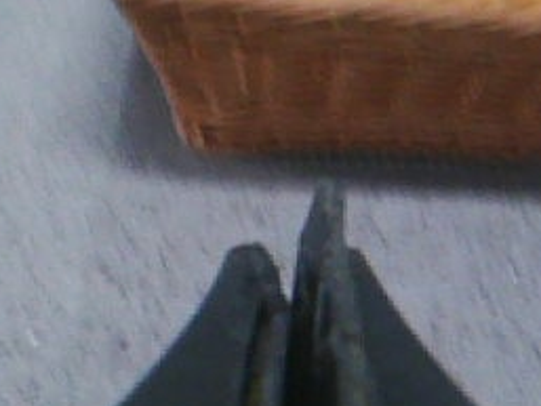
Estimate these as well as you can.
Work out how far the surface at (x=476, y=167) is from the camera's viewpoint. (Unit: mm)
339 millimeters, roughly.
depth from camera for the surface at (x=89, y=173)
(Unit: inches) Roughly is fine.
Roughly 13 inches.
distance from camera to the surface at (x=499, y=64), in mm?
About 296 millimeters.
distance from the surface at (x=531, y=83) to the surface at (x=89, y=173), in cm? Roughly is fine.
That's roughly 14 centimeters.
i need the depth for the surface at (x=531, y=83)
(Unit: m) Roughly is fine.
I'd say 0.31 meters.
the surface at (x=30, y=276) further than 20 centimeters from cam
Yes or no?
yes
